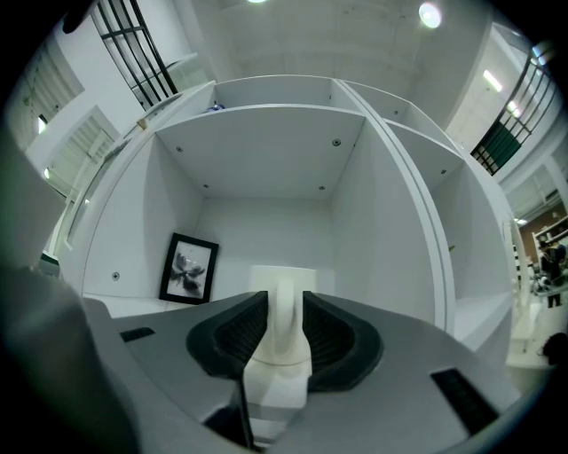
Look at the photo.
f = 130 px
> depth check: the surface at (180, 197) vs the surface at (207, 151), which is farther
the surface at (180, 197)
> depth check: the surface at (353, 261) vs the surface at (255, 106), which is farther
the surface at (353, 261)
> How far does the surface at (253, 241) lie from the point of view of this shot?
32.9 centimeters
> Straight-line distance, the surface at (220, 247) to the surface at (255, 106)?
31.3 centimeters
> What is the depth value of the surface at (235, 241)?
33.1 centimeters
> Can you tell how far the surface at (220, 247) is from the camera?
32.4 centimeters
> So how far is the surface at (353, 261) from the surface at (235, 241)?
27.2 centimeters
